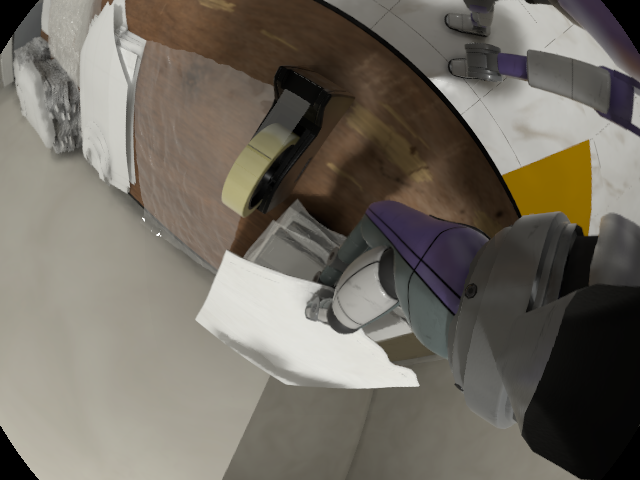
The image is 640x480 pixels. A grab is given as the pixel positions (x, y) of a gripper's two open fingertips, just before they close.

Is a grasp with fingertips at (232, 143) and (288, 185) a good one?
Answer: Yes

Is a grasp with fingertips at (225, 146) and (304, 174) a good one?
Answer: Yes

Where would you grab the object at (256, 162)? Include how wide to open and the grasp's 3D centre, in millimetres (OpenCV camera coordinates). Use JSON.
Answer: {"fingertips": [[238, 119], [289, 194]], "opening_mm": 79, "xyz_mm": [-46, -69, 172]}

